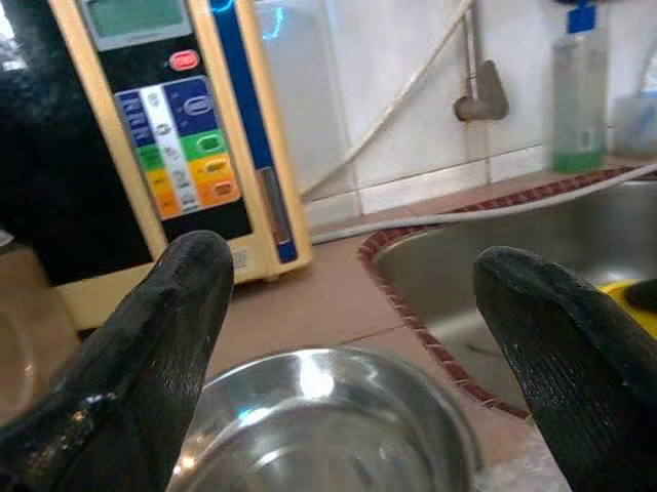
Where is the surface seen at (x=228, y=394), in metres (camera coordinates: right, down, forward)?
(-0.061, 0.089, 0.246)

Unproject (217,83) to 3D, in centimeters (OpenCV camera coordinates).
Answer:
(-8.9, -12.7, 32.0)

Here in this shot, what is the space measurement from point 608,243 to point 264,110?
48.1 centimetres

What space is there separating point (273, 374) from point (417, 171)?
39.4 centimetres

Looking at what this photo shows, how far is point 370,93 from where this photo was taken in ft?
1.703

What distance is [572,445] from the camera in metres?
0.071

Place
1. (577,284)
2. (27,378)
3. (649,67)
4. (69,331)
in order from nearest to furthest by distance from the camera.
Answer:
(577,284) < (27,378) < (69,331) < (649,67)

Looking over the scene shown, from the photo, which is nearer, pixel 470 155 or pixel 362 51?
pixel 362 51

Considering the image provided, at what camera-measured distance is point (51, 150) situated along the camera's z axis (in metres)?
0.305

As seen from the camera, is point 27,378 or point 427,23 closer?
point 27,378

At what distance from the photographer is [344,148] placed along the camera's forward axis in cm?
53.2

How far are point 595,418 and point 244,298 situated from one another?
0.356 metres

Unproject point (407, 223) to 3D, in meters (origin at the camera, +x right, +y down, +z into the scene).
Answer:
(0.092, -0.026, 0.496)

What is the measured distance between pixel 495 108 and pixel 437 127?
0.086 meters

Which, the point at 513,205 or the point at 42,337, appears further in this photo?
the point at 513,205

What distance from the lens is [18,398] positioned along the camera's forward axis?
0.877 feet

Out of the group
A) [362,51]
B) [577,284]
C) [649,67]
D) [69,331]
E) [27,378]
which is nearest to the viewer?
[577,284]

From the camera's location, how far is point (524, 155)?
594mm

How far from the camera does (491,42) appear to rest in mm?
534

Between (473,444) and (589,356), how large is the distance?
12.4 centimetres

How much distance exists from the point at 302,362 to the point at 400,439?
7.3 centimetres

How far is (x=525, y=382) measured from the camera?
0.085 meters

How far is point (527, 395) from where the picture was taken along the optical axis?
3.31 inches
